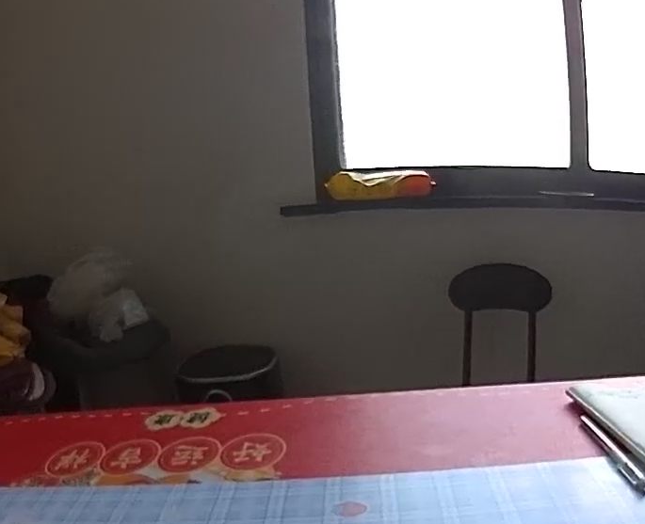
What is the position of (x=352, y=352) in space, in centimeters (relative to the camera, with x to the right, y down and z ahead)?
(7.5, 22.5, 143.9)

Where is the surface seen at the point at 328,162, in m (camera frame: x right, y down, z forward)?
(0.012, -0.251, 1.443)

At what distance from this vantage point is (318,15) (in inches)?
55.24

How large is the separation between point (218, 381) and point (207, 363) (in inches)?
4.75

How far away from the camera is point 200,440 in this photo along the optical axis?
2.076ft

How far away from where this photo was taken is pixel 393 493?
1.604 ft

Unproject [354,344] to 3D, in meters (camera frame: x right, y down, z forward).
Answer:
(0.079, 0.206, 1.437)

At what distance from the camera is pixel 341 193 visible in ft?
4.589

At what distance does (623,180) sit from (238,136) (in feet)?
3.367

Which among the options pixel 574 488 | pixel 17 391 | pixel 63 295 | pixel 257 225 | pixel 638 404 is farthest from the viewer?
pixel 257 225

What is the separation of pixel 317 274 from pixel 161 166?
1.562 ft

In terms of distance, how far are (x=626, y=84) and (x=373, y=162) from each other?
76.8cm

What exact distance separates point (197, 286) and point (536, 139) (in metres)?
0.969

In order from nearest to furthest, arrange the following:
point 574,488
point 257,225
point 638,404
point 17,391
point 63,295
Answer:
point 574,488 < point 638,404 < point 17,391 < point 63,295 < point 257,225

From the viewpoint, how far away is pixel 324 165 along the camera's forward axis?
1.434 meters

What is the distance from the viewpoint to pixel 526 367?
138.3cm

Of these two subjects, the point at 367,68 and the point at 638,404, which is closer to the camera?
the point at 638,404

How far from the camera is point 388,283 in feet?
4.650

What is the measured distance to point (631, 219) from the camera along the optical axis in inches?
53.82

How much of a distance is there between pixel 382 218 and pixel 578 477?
97.2 centimetres

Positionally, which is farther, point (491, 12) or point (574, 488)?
point (491, 12)

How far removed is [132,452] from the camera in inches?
24.12

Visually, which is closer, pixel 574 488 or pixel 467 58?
pixel 574 488
